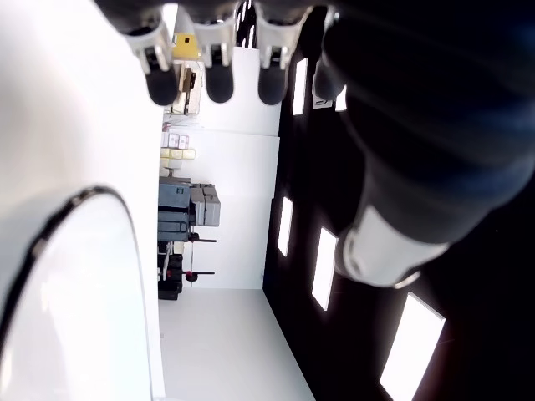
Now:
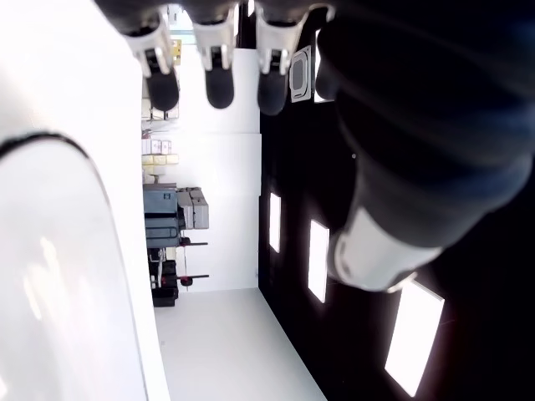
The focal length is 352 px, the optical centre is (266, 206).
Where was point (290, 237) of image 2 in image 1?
[299, 242]
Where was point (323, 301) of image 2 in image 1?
[325, 308]
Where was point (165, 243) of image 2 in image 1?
[174, 237]
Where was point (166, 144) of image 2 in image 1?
[184, 138]
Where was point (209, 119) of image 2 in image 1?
[227, 117]
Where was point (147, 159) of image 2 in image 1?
[163, 152]
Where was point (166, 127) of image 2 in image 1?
[185, 122]
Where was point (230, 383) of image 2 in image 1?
[225, 381]
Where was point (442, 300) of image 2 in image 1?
[443, 319]
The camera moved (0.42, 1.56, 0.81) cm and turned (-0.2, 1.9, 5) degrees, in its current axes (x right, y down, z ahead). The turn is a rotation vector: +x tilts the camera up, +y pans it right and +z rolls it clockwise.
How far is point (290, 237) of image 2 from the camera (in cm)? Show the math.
In image 1: (299, 242)
Lens distortion: small
Without the rotation = (299, 242) rotated by (0.2, -1.9, -5) degrees = (290, 238)
Shift in y = 238 - 237 = 1 px, too small to triangulate
Estimated depth ≈ 363.8 cm
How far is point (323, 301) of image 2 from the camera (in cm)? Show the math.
In image 1: (325, 308)
Lens distortion: small
Without the rotation = (325, 308) rotated by (0.2, -1.9, -5) degrees = (322, 301)
Shift in x = 322 - 323 = -1 px, too small to triangulate
Estimated depth ≈ 303.8 cm
